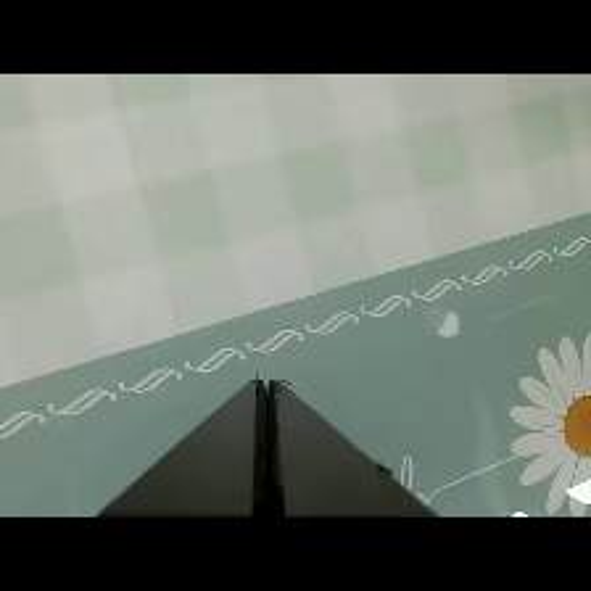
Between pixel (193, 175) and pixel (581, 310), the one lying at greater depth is pixel (581, 310).
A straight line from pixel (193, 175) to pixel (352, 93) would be 105 millimeters long.
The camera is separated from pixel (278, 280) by 346 millimeters.
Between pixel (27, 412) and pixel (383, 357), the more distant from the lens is pixel (383, 357).
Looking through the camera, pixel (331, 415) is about 356 millimeters away.
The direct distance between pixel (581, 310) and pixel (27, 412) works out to 339 millimeters.
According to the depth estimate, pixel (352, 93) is 361 millimeters from the camera.
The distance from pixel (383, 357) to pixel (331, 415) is 46 millimeters.
